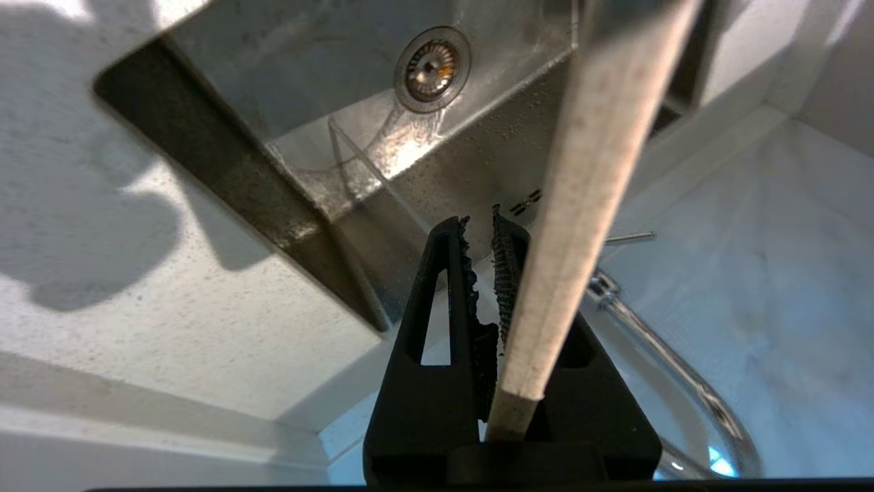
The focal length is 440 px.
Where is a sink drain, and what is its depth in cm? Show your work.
Location: (432, 69)
Edges: (412, 110), (453, 28)
Apparent size = √((453 − 412)² + (110 − 28)²) = 92 px
Actual size ≈ 11.3 cm
Depth = focal length × actual size ÷ apparent size = 440 × 11.3 ÷ 92 = 54.0 cm
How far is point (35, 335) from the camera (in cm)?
26.3
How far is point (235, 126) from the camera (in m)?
0.45
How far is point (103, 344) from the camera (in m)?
0.30
